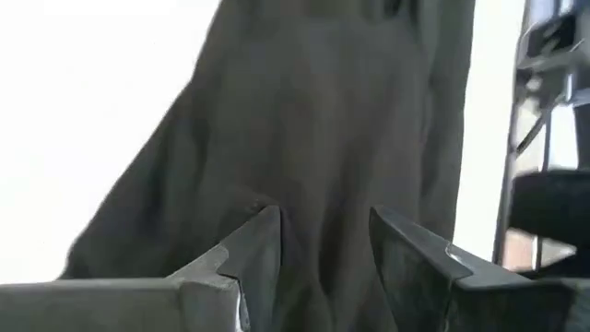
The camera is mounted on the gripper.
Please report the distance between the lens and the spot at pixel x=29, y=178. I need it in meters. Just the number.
0.134
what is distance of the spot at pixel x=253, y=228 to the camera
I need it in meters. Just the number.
0.085
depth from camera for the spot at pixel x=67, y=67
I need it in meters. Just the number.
0.144
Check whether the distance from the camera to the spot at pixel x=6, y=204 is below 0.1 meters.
no
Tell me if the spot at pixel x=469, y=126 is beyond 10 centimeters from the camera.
yes
